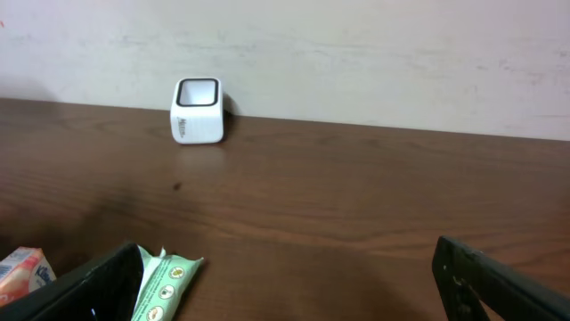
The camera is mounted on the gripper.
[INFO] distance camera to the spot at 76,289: 6.6 centimeters.
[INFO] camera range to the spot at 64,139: 51.9 centimeters.
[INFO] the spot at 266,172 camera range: 44.4 centimeters.
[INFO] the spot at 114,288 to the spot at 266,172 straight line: 36.4 centimeters.
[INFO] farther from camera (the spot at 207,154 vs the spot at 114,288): The spot at 207,154.
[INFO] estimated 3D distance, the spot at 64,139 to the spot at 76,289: 57.5 centimeters.
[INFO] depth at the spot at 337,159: 48.5 centimeters.
